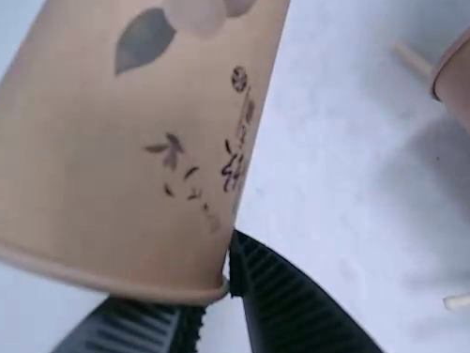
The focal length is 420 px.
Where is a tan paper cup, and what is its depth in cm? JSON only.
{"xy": [98, 174], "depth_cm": 10.9}
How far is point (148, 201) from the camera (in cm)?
11.5
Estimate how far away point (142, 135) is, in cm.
11.5
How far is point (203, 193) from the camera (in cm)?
12.8
